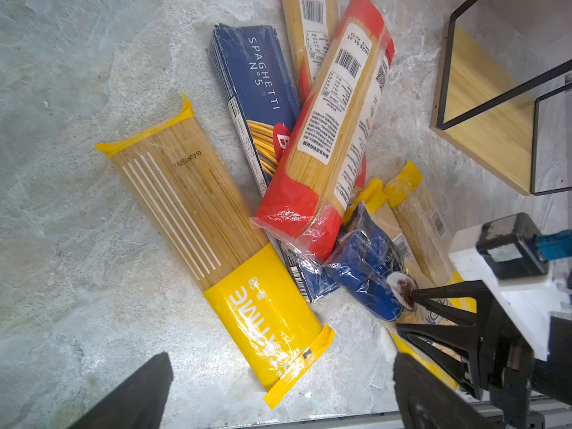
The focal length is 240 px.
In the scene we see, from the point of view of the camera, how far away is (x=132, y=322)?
201mm

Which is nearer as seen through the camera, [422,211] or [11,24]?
[11,24]

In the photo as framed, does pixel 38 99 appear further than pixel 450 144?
No

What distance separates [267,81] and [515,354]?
0.309 meters

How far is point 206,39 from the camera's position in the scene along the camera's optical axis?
255 millimetres

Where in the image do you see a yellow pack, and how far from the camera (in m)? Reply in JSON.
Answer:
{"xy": [211, 223], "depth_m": 0.212}

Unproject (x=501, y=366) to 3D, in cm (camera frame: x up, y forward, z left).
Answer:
(-12.0, 19.7, -18.1)

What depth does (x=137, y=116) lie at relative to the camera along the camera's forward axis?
0.222 metres

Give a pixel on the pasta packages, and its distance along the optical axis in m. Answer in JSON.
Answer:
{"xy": [321, 148], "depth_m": 0.232}

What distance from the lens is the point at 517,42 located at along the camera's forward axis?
1.828ft

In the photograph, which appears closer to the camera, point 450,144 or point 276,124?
point 276,124

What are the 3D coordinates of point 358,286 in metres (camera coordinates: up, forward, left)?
(-0.072, 0.252, -0.077)

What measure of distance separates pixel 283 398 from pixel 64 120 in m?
0.315

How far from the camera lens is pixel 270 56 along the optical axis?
24.9 cm

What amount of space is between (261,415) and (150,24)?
1.229 ft

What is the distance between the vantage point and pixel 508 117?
483 mm

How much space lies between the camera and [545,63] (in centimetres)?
60.7

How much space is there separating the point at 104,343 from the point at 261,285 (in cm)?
13.4

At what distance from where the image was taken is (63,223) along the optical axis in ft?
0.626
